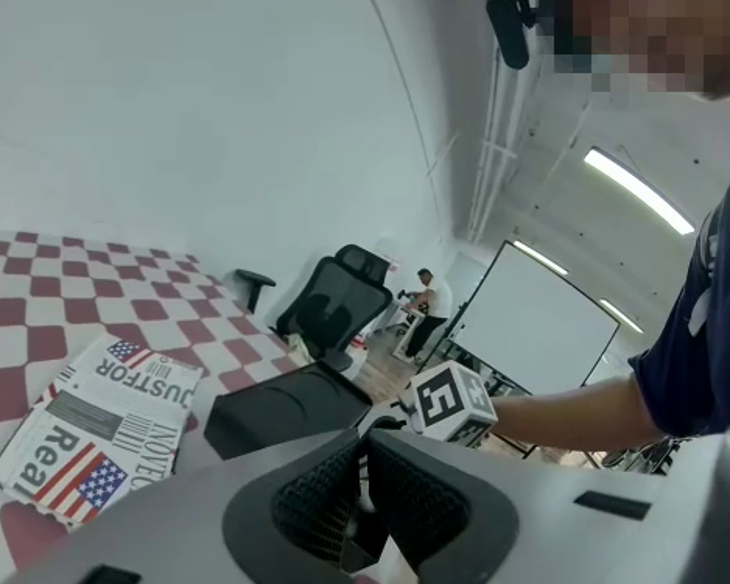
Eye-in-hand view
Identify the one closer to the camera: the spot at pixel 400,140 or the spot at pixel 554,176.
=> The spot at pixel 400,140.
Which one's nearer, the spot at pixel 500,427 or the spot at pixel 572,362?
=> The spot at pixel 500,427.
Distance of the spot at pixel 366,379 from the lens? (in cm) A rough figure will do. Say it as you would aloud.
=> Two hundred thirty-three centimetres.
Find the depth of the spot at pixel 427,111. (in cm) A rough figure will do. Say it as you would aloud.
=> One hundred fifty-seven centimetres.
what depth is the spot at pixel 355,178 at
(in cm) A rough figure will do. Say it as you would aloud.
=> One hundred thirty-nine centimetres.
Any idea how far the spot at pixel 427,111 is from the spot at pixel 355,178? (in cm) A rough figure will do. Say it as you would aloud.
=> Ninety centimetres.
